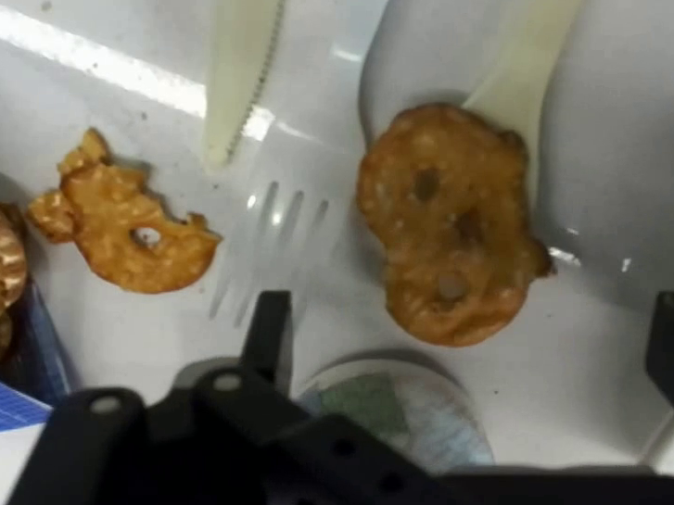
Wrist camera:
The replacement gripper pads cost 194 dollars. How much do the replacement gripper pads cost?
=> 194 dollars
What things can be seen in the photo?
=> Brown snack pieces, a clear fork, cream utensils, a round object, something blue at the left edge and black gripper parts.
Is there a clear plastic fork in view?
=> Yes, there is.
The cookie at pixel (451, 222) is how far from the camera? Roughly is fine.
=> 166 millimetres.
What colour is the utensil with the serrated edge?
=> It is a pale cream colour.
